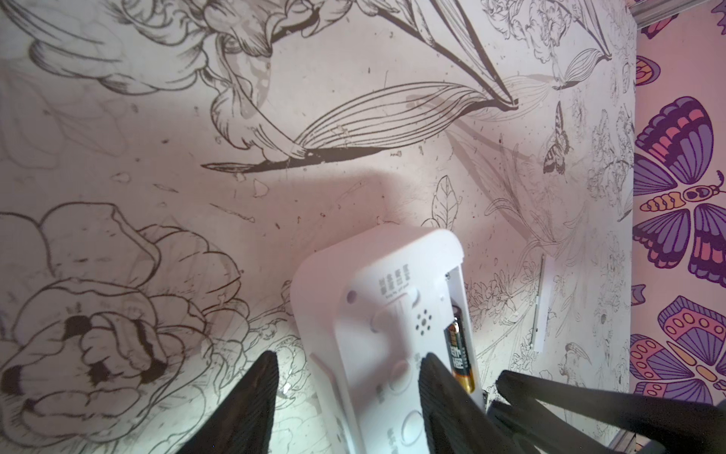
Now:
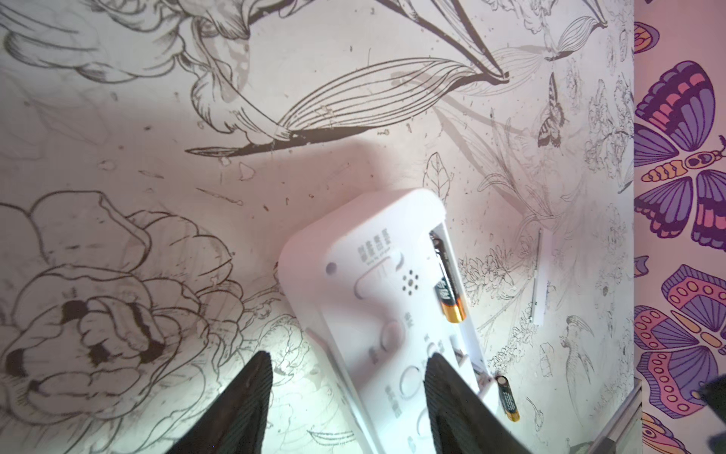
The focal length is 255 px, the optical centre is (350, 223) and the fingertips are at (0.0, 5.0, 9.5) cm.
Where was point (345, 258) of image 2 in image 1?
[366, 288]
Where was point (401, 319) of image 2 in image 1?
[411, 359]
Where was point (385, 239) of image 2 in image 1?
[405, 275]
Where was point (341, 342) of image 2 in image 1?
[349, 374]
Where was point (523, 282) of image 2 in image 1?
[524, 308]
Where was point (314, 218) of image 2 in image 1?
[329, 240]
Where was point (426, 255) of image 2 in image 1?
[440, 296]
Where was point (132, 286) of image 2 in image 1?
[138, 302]
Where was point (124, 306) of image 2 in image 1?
[129, 322]
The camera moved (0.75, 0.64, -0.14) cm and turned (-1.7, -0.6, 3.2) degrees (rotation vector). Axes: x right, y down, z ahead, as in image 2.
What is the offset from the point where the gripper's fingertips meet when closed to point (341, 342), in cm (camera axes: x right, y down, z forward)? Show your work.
In image 1: (349, 374)
Lens distortion: small, but non-square pixels can throw off triangulation
Estimated depth: about 9.1 cm
Right of the camera: about -0.3 cm
Down from the camera: about 4.0 cm
From the fingertips = (right, down, depth) - fingertips = (-0.3, 4.0, 9.1) - (0.0, 5.0, 9.5) = (-0.3, -1.0, -0.4) cm
Between the fingers? maybe
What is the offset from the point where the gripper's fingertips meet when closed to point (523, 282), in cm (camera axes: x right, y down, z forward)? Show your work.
In image 1: (524, 308)
Lens distortion: small
Corrected for the turn = (524, 308) rotated by (1.7, 0.6, -3.2) degrees = (531, 290)
Shift in x = 531 - 523 = 8 px, too small to triangulate
Estimated depth: about 25.7 cm
Right of the camera: about 17.5 cm
Down from the camera: about 5.7 cm
From the fingertips = (right, down, depth) - fingertips = (17.5, 5.7, 25.7) - (0.0, 5.0, 9.5) = (17.5, 0.7, 16.2) cm
Between the fingers? no
